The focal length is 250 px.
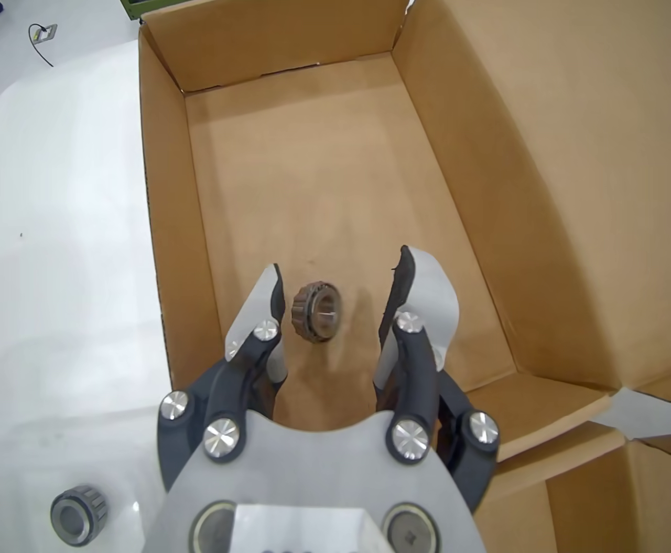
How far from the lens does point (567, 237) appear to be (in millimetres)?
124

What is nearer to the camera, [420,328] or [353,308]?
[420,328]

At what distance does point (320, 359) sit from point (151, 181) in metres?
0.151

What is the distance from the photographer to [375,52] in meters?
0.224

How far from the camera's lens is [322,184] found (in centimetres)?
20.0

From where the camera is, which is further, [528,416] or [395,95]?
[395,95]

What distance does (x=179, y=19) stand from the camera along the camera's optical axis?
0.538 feet

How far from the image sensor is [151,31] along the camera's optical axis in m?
0.165

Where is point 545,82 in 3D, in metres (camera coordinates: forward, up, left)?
(0.136, 0.110, -0.132)

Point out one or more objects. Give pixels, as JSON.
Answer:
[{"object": "rusty brown bearing", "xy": [317, 313]}, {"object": "grey bearing", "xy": [78, 515]}]

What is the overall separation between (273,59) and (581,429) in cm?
32.9

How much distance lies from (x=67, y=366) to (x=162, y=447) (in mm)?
195

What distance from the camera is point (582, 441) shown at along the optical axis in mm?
105

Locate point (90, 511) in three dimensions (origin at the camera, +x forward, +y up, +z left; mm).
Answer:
(142, -164, 156)

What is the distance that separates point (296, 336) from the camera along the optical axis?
17.6 cm

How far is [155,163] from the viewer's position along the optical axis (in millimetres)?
147

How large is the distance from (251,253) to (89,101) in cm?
23.6

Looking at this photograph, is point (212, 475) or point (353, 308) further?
point (353, 308)
